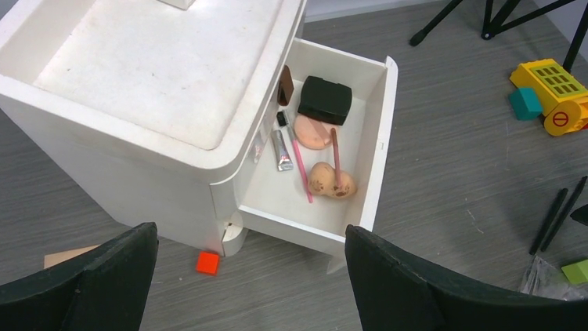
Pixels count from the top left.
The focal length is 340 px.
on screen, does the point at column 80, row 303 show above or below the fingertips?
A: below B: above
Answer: A: below
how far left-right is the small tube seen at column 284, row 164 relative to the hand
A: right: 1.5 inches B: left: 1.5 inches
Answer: A: right: 1.5 inches
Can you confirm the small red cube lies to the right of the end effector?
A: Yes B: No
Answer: B: No
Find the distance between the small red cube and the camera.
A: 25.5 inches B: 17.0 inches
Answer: B: 17.0 inches
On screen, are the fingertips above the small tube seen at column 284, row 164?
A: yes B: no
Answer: B: no
